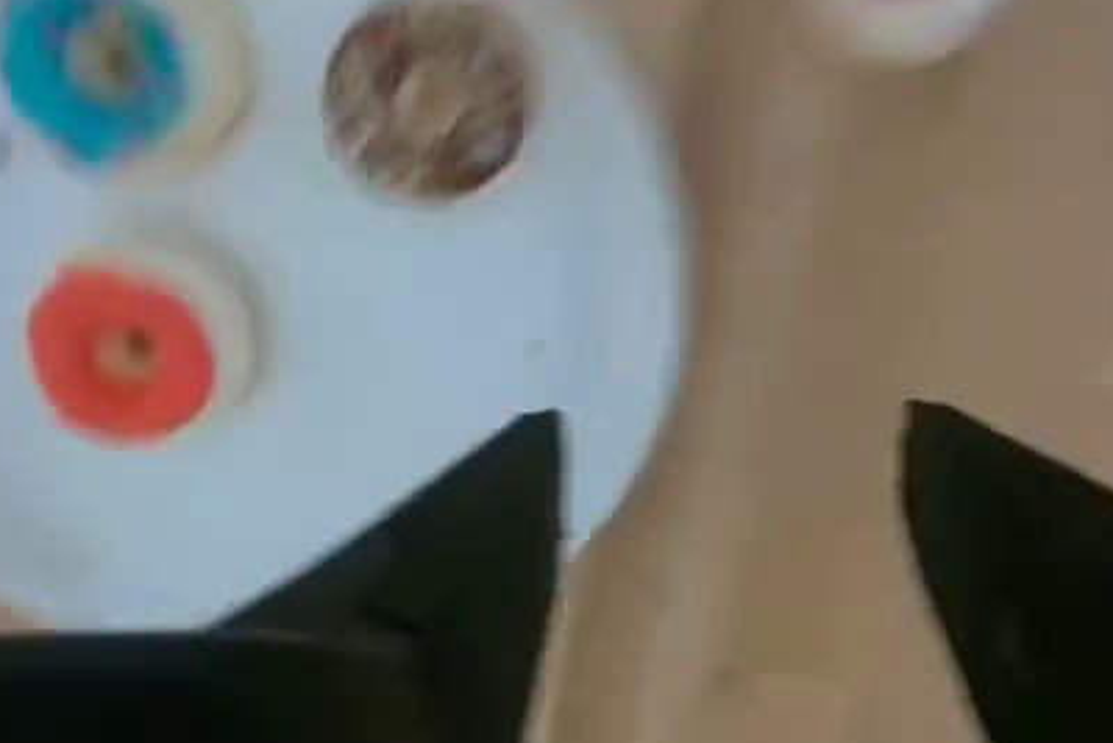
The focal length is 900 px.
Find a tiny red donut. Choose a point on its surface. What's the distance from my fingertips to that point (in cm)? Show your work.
Where the fingertips would meet: at (725, 428), depth ≈ 11.0 cm
Tiny red donut: at (118, 332), depth ≈ 20.6 cm
Forward = object depth - fingertip depth = 20.6 - 11.0 = 9.6 cm
Right of the fingertips ≈ -13.1 cm
Down from the fingertips ≈ -0.5 cm
Distance = √(forward² + right² + down²) = √(9.6² + (-13.1)² + (-0.5)²) = 16.2 cm
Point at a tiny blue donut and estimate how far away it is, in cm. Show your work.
Position in the image: (87, 40)
Edge pixels: (5, 82), (181, 51)
Apparent size = √((181 - 5)² + (82 - 51)²) = 179 px
Real size ≈ 3.7 cm
Distance from the camera = focal length × real size / apparent size = 900 × 3.7 / 179 = 18.6 cm
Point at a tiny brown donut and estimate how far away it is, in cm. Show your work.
Position in the image: (427, 70)
Edge pixels: (324, 94), (532, 94)
Apparent size = 532 - 324 = 208 px
Real size ≈ 4.8 cm
Distance from the camera = focal length × real size / apparent size = 900 × 4.8 / 208 = 20.8 cm
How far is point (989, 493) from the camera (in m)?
0.084
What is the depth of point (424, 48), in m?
0.204
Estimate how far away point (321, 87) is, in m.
0.208
